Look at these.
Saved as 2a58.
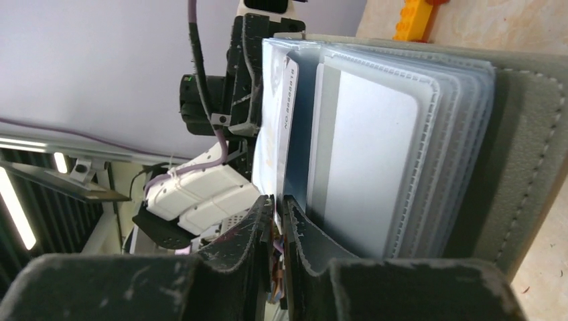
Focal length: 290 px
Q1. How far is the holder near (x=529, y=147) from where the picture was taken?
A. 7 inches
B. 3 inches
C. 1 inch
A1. B

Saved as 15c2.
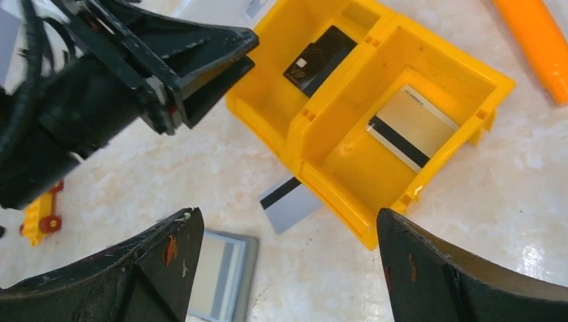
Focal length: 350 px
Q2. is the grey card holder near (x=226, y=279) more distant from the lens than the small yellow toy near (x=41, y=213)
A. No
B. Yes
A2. A

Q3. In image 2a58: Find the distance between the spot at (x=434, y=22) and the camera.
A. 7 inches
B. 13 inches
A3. B

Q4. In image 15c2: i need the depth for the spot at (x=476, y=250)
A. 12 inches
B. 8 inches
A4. A

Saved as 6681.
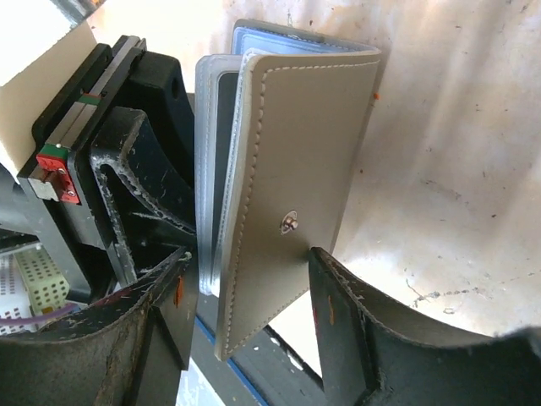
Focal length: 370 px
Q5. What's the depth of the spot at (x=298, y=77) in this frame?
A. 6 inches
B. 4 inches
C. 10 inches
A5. B

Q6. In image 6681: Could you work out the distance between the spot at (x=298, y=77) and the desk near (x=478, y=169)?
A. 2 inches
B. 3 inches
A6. B

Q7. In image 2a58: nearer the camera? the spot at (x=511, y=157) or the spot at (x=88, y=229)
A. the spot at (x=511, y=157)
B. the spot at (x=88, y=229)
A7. A

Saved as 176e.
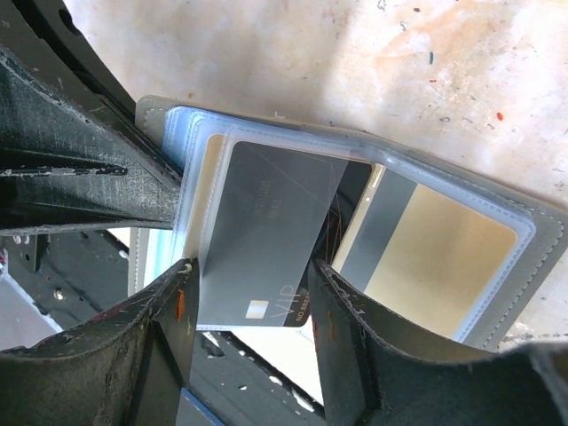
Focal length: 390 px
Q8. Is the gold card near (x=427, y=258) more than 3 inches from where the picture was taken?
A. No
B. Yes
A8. B

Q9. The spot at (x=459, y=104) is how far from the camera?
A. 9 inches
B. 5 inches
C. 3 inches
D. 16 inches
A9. B

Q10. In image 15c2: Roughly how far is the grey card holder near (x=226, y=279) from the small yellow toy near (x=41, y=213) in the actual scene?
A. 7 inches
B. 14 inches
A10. B

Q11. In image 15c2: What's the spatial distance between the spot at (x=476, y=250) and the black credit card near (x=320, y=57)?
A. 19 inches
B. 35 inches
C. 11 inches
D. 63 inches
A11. C

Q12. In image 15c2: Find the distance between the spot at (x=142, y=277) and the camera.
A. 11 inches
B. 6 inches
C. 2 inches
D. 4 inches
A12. D

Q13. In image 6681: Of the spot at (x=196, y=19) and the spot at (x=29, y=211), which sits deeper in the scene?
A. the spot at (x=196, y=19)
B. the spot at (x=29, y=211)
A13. A

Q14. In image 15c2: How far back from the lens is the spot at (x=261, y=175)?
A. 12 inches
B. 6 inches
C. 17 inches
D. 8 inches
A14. C

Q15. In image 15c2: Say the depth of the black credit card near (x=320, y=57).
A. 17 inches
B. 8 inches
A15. A

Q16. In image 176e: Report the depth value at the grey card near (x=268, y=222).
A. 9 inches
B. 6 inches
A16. B

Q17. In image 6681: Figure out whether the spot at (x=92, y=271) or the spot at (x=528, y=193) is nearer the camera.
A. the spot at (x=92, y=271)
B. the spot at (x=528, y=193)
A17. B

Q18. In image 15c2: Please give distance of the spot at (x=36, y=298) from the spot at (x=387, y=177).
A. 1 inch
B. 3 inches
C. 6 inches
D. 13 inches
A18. D

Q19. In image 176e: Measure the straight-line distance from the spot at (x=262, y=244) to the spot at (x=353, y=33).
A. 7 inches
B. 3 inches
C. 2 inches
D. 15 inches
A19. B

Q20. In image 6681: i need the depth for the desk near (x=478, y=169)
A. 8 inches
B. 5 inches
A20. B

